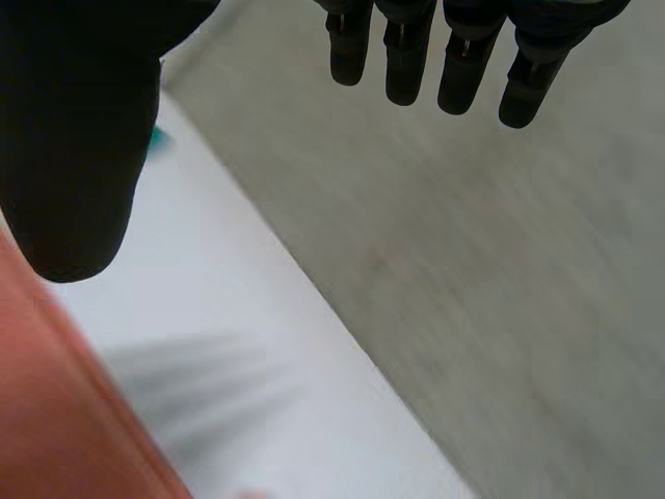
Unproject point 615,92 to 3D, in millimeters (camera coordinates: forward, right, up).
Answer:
(561, 397, 213)

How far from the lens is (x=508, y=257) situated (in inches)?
23.25

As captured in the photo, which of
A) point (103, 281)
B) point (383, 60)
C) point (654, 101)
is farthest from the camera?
point (383, 60)

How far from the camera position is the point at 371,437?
1.493 ft

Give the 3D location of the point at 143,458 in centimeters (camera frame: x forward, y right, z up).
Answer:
(22.8, -10.4, -12.0)

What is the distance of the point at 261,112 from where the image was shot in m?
0.778

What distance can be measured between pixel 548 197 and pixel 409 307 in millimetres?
255

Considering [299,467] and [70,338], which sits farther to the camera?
[299,467]

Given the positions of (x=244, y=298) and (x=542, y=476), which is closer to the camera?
(x=244, y=298)

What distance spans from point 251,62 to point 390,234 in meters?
0.444

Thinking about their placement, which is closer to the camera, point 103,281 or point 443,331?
point 103,281

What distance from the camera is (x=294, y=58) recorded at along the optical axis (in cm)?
76.3

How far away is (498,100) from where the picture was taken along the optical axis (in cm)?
61.9

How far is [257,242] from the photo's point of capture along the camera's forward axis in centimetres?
62.0

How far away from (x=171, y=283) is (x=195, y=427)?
142 millimetres

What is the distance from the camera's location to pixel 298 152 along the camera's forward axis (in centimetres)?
73.8

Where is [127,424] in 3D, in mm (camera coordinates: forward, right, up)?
(236, -117, -104)

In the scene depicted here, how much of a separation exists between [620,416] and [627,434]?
0.022 m

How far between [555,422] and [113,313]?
559 millimetres

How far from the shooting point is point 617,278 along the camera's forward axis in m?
0.538

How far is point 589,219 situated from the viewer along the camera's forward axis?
557 millimetres

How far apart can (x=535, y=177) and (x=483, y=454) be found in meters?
0.403

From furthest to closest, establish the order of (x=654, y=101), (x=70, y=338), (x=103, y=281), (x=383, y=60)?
(x=383, y=60), (x=654, y=101), (x=103, y=281), (x=70, y=338)
